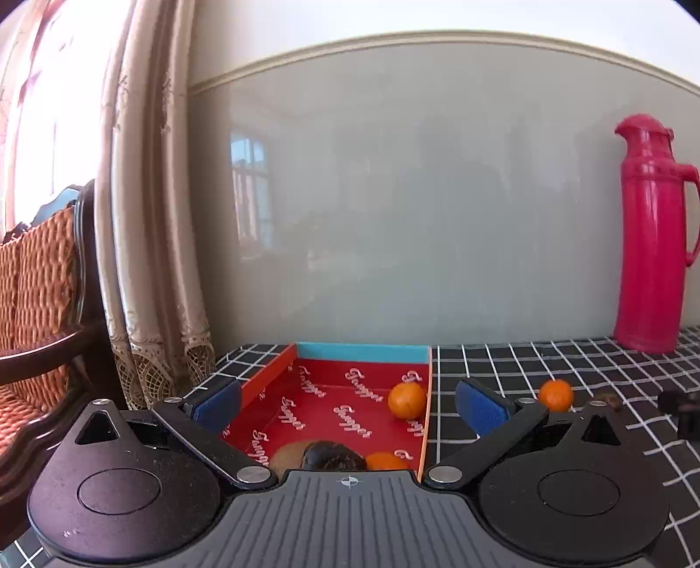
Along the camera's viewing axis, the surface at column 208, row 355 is 23.1 inches out.
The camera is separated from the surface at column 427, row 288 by 21.2 inches.
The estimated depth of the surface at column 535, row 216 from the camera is 18.4 inches.
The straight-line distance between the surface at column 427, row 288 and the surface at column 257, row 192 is 13.9 inches.
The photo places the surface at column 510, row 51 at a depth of 15.8 inches.
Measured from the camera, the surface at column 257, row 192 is 22.4 inches away.
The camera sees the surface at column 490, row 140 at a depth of 18.0 inches.
